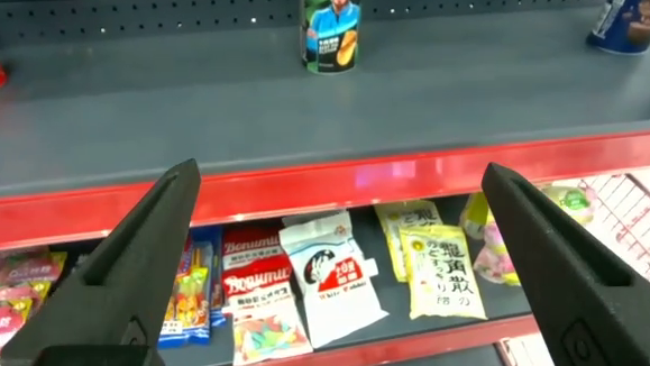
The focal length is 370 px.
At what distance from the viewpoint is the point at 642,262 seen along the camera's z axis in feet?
2.084

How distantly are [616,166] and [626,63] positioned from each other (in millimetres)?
179

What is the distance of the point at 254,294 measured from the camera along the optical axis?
636mm

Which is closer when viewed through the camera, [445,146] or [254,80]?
[445,146]

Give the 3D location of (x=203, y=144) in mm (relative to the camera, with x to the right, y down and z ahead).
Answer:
(-106, -34, 324)

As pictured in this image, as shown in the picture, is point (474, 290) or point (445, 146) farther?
point (474, 290)

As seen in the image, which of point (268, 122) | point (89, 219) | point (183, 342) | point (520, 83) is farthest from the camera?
point (183, 342)

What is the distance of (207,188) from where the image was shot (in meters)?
0.291

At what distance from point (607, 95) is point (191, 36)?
0.507 m

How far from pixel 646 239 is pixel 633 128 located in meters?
0.395

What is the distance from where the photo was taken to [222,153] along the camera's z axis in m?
0.313

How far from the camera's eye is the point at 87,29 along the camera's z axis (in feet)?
1.619

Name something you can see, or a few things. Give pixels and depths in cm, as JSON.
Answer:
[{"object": "shelf", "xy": [293, 106], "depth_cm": 37.2}]

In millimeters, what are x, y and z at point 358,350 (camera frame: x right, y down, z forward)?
(57, 285, 624)

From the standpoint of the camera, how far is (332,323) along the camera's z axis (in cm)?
63.0

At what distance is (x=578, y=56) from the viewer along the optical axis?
466mm

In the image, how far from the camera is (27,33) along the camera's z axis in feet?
1.582

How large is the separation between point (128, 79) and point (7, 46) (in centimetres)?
22.3
